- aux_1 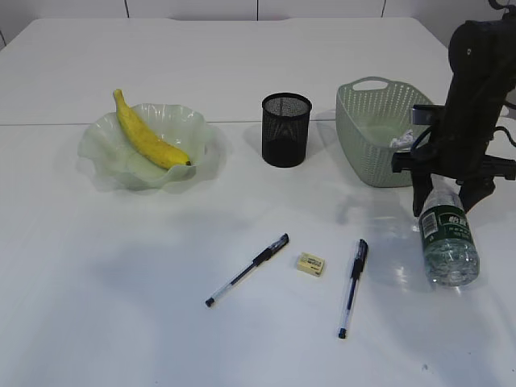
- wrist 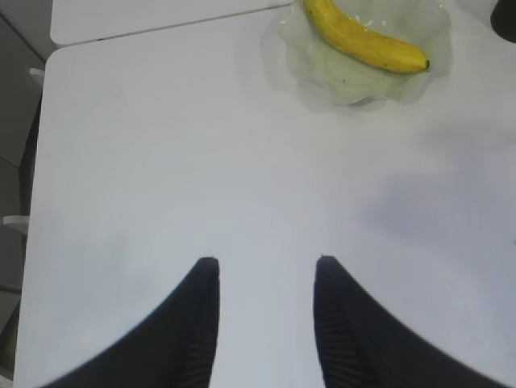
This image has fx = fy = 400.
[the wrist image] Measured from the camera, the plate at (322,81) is fifty-four centimetres away.
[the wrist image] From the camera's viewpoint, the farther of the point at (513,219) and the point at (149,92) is the point at (149,92).
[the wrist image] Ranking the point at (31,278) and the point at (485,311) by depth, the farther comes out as the point at (31,278).
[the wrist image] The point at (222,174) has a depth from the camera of fifty-one centimetres.
